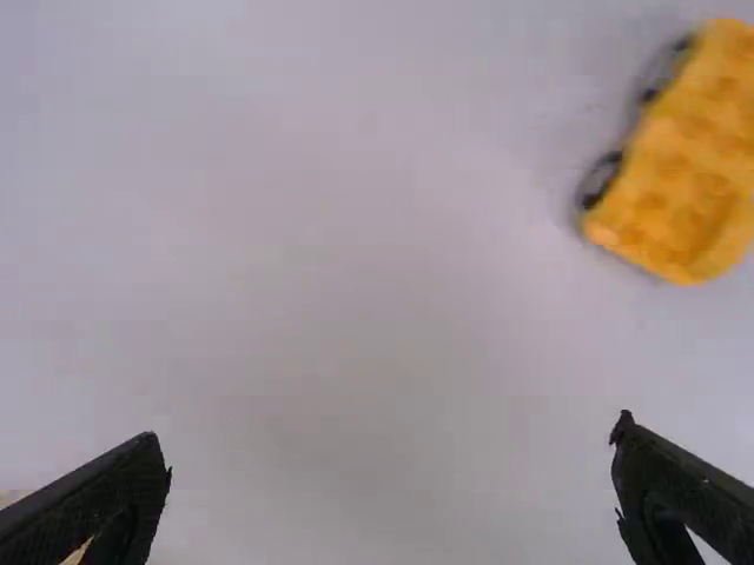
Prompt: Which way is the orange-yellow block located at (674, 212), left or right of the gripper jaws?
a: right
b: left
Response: a

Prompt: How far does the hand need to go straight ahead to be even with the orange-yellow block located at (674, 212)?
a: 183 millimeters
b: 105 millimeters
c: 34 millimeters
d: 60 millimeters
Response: b

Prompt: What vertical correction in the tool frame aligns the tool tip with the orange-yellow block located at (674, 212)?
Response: up 20 millimeters

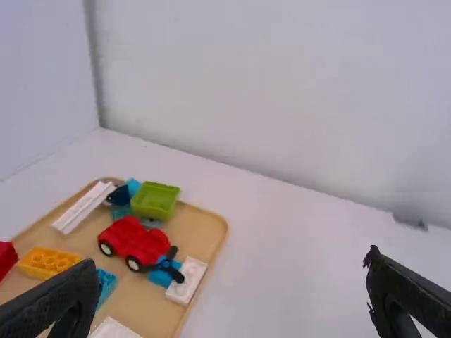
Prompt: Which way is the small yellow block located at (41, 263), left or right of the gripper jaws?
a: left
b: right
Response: a

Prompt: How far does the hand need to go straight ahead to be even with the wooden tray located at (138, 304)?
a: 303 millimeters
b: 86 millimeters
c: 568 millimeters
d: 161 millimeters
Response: d

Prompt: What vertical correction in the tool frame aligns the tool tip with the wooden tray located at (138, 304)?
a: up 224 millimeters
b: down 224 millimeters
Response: b

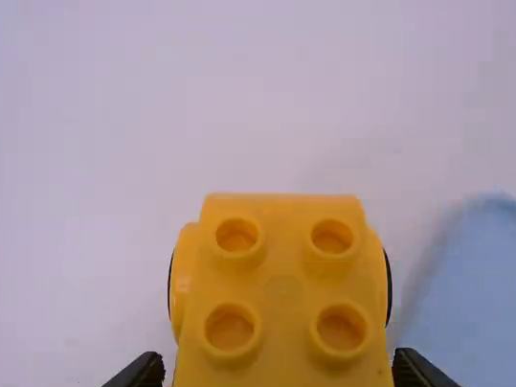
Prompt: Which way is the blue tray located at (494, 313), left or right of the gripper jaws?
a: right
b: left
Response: a

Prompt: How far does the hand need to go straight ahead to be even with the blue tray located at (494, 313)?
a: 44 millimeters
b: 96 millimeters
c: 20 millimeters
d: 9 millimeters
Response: b

